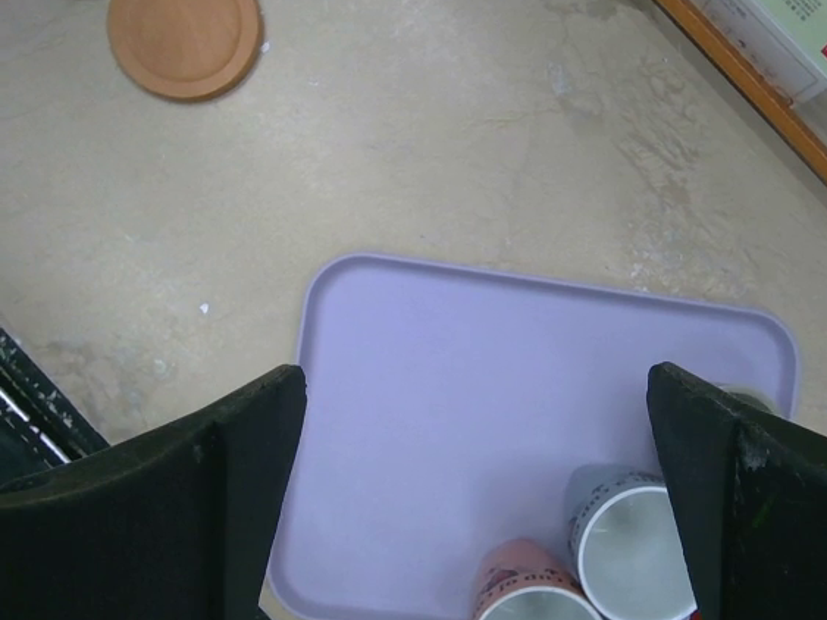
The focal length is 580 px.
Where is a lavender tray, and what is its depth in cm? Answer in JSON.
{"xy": [464, 385], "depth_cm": 35.6}
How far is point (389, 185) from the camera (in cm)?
35.7
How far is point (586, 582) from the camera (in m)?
0.272
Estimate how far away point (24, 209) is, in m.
0.343
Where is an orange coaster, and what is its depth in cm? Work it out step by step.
Pixel: (184, 16)
Edge pixels: (107, 27), (262, 27)
Span in the image = 262 - 107 = 155 px
Physical span ≈ 9.1 cm
Distance from the camera = focal length × physical span / span in the image = 580 × 9.1 / 155 = 34.1 cm
